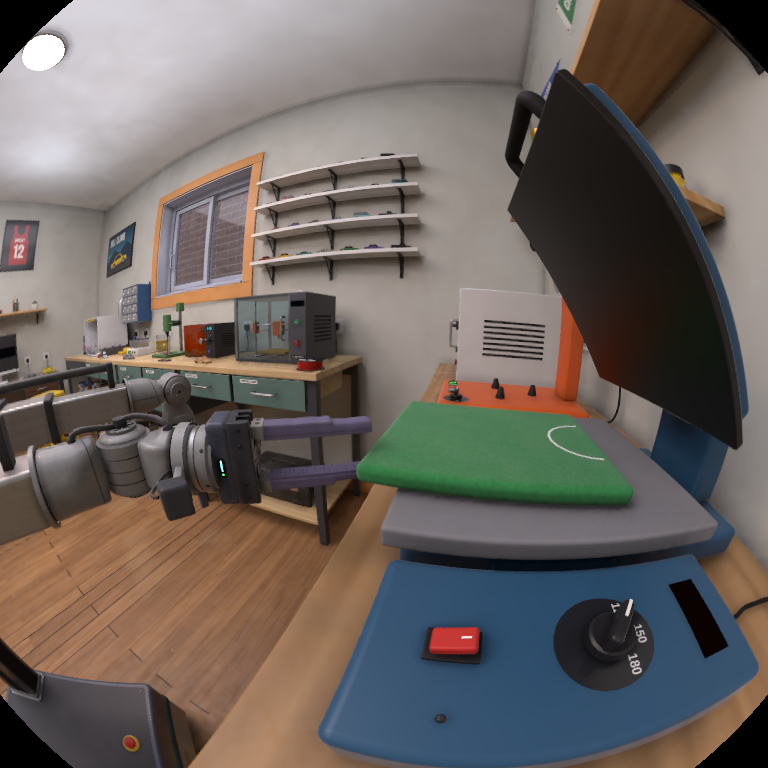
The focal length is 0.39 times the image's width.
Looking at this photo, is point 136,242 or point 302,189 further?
point 136,242

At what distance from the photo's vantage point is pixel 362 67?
1.03 m

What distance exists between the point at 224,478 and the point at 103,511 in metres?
1.99

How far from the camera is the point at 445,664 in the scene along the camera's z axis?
97 mm

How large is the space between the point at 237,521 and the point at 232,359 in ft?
2.94

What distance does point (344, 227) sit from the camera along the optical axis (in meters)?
1.47

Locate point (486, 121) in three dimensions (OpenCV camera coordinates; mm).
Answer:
(581, -1488, 1151)

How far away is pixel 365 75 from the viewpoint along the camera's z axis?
110.7 cm

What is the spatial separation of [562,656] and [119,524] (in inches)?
79.86

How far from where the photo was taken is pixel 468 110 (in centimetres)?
115.6

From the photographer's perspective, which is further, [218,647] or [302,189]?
[302,189]

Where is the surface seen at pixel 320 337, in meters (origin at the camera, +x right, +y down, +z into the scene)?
(-0.294, -0.215, 1.346)

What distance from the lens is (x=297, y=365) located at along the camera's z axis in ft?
4.17

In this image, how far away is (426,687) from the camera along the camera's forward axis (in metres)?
0.09

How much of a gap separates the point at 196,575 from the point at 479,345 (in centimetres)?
153.0

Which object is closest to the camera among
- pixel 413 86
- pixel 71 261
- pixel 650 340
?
pixel 650 340

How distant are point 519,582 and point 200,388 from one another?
1.51 m

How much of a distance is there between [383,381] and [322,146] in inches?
60.07

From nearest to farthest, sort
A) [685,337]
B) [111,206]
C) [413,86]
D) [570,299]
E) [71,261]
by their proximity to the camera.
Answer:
[685,337], [570,299], [413,86], [71,261], [111,206]

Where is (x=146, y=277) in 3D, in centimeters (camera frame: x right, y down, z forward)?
(-218.2, -97.8, 200.1)

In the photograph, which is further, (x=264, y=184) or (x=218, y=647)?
(x=264, y=184)

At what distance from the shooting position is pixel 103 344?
1.82 metres

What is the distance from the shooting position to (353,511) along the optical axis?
1597 mm
